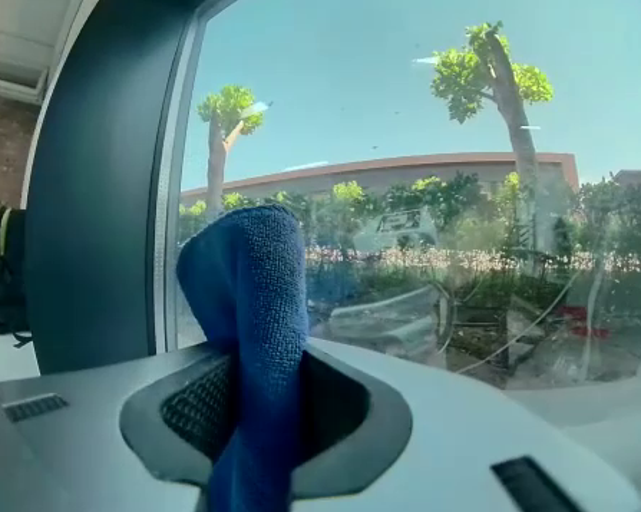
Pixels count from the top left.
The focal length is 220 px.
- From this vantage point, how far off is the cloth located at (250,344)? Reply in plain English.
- The distance from the camera to the cloth located at (250,344) is 3.1 inches.
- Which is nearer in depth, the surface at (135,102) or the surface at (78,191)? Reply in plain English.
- The surface at (135,102) and the surface at (78,191) differ in depth, and the closer of them is the surface at (78,191).
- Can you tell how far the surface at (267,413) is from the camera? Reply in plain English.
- The z-distance from the camera to the surface at (267,413) is 3.1 inches.
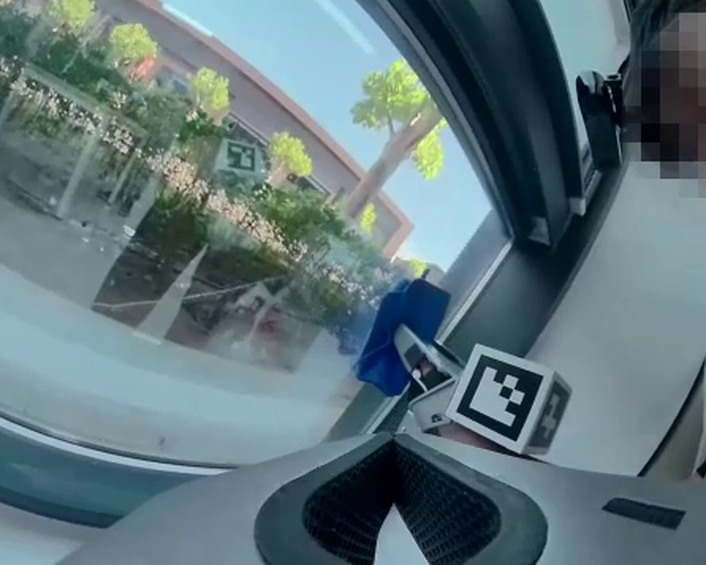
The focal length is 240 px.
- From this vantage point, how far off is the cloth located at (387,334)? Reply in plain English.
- The distance from the camera to the cloth located at (387,334) is 11.2 inches.
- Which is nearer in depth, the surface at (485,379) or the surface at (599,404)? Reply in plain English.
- The surface at (485,379) and the surface at (599,404) differ in depth, and the closer of them is the surface at (485,379).
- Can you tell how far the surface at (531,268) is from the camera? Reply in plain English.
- The z-distance from the camera to the surface at (531,268) is 13.2 inches.
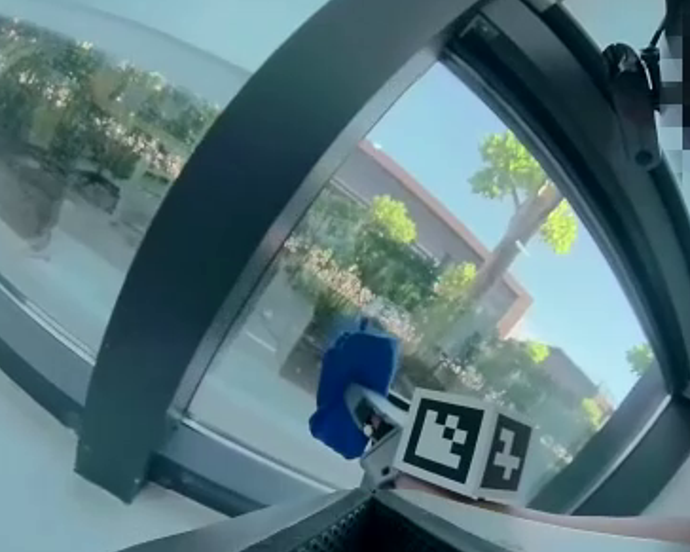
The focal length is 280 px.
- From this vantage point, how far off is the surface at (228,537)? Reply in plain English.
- The distance from the camera to the surface at (228,537) is 2.1 inches.
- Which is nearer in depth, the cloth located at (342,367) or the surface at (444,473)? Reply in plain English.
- The cloth located at (342,367) and the surface at (444,473) differ in depth, and the closer of them is the surface at (444,473).
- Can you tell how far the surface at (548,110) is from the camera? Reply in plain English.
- The z-distance from the camera to the surface at (548,110) is 11.2 inches.
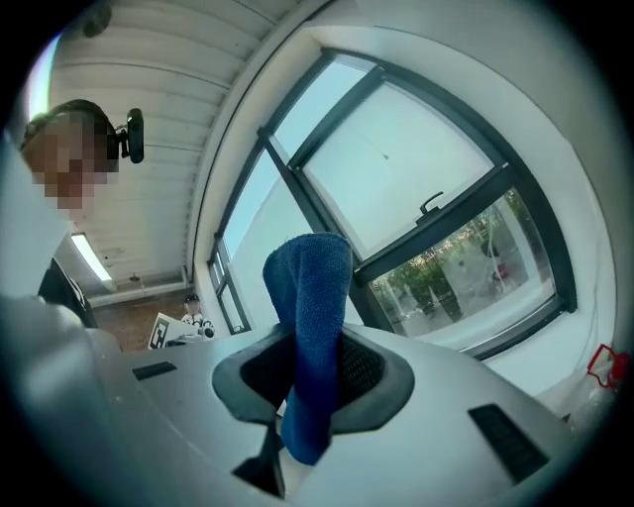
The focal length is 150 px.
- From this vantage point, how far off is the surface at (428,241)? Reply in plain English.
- The distance from the camera to the surface at (428,241) is 21.2 inches.
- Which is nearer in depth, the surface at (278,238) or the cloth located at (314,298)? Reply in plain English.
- The surface at (278,238) and the cloth located at (314,298) differ in depth, and the closer of them is the cloth located at (314,298).
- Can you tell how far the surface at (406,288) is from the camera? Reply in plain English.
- The z-distance from the camera to the surface at (406,288) is 27.7 inches.
